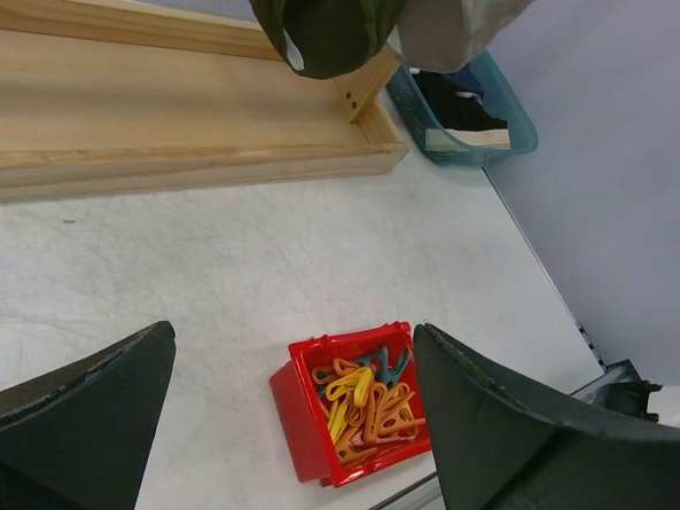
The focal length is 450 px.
fingertips to the cloth at pixel 325,39 = 42 cm
